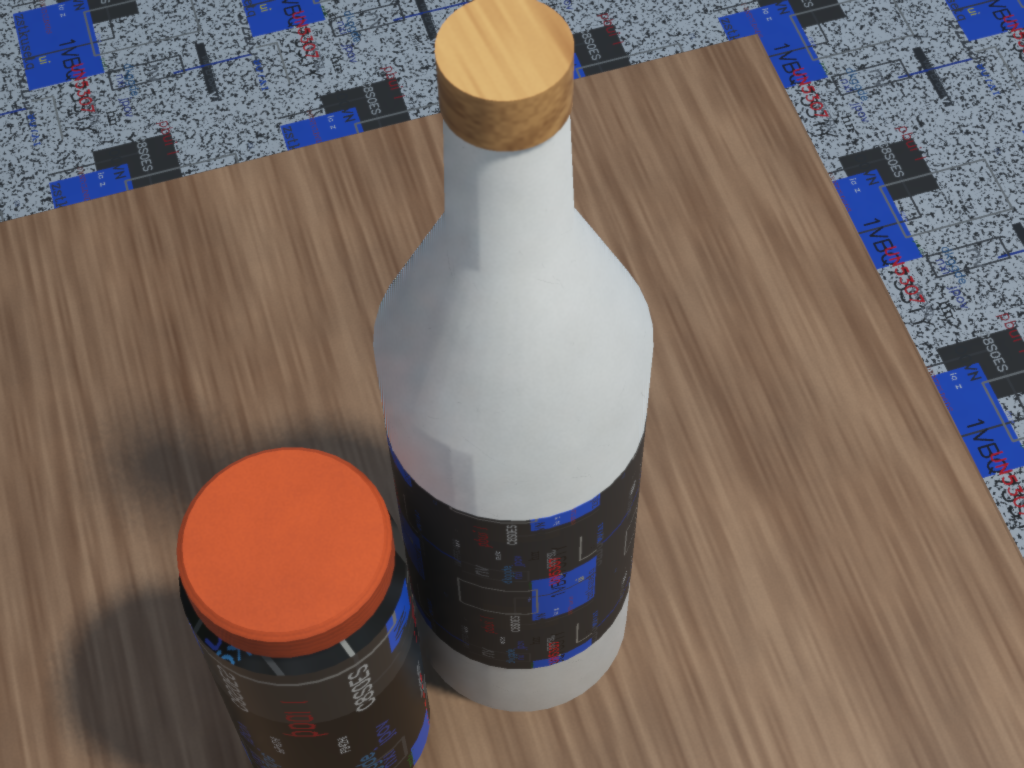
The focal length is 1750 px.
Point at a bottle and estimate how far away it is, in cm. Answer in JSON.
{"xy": [514, 382], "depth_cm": 44.0}
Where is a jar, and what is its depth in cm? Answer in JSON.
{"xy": [305, 612], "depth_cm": 47.4}
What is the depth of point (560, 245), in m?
0.421
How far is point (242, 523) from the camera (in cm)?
48.8
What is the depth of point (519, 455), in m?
0.454
